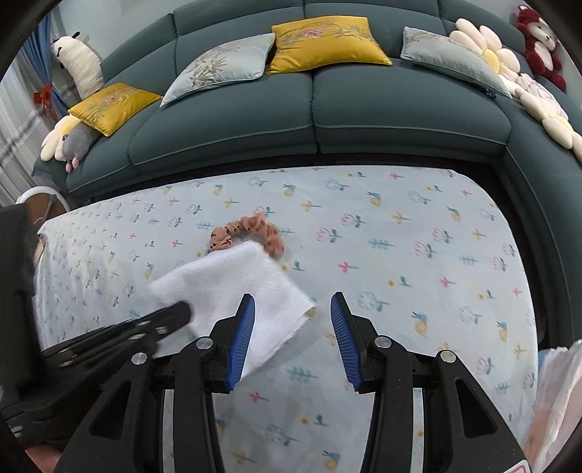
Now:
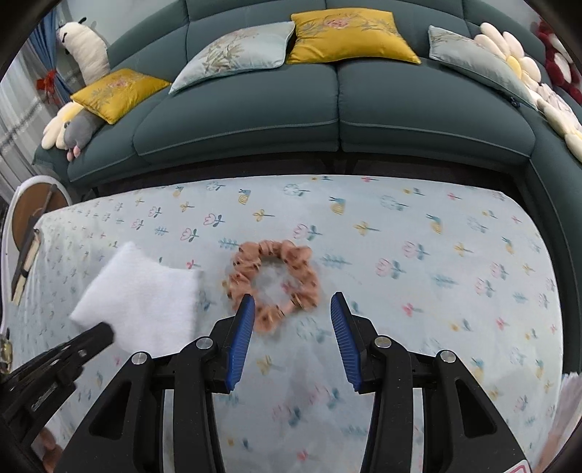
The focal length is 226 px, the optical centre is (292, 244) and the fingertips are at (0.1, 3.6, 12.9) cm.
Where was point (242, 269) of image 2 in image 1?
[218, 247]
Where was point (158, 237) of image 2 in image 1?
[150, 226]
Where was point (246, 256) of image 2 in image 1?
[219, 238]
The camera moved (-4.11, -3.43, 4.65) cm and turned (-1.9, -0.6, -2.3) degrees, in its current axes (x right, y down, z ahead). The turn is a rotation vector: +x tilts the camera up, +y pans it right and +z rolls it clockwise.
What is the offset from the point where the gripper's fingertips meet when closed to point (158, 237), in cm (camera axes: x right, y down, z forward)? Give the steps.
Same point in image 1: (150, 226)
Lens distortion: too large to triangulate
Depth ≈ 22.9 cm
Right of the camera ≈ -15.6 cm
Down from the camera ≈ -0.9 cm
Offset = (right, down, depth) - fingertips = (-15.6, -0.9, 22.9) - (0.1, 3.6, 12.9) = (-15.7, -4.5, 10.0) cm
Between the fingers? no
